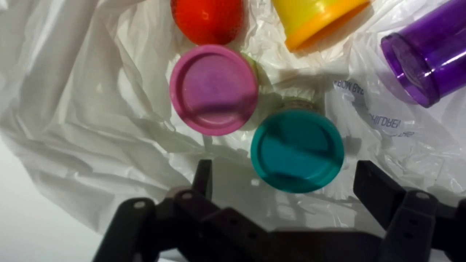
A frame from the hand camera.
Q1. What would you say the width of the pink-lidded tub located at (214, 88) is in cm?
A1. 5.0 centimetres.

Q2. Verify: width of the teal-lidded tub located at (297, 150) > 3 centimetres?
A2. Yep.

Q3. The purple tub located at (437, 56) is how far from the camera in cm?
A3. 12.9 centimetres.

